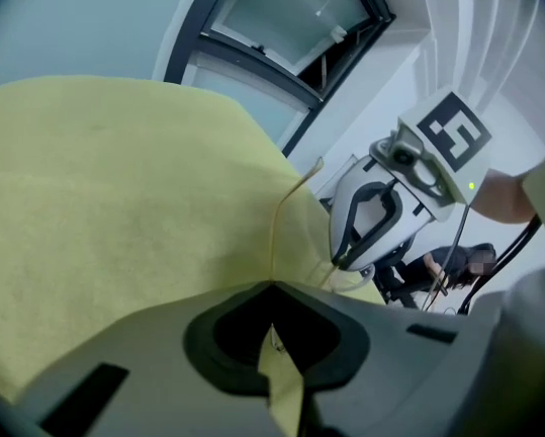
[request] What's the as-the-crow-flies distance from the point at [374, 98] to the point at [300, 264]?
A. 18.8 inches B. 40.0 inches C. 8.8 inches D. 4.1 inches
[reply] B
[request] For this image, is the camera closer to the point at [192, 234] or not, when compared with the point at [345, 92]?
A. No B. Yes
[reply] B
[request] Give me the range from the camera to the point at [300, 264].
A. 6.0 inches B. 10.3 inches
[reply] A
